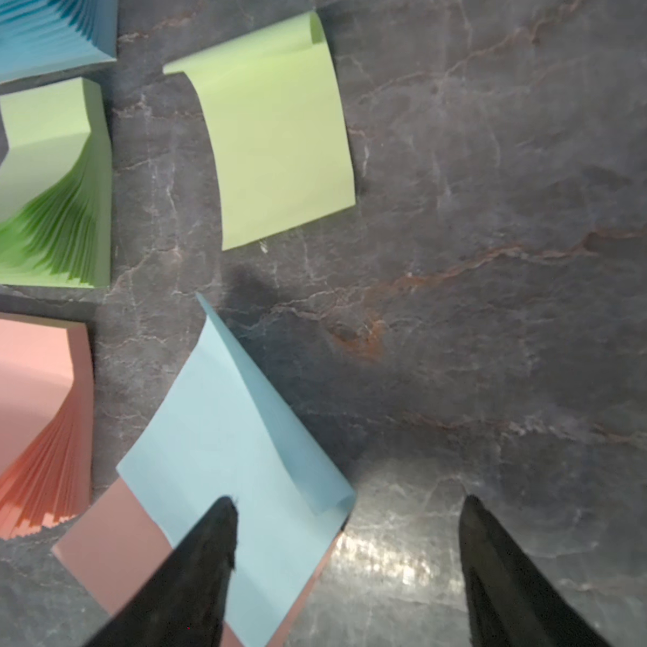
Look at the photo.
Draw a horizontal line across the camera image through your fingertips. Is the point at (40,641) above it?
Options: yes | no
no
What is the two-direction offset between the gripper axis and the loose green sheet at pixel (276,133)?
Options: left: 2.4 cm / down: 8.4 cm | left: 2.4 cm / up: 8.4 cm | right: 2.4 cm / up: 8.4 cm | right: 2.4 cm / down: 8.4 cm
left: 2.4 cm / up: 8.4 cm
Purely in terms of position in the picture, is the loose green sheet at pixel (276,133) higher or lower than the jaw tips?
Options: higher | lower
higher
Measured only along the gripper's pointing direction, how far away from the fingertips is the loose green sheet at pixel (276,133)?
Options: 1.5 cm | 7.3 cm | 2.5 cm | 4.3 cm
7.3 cm
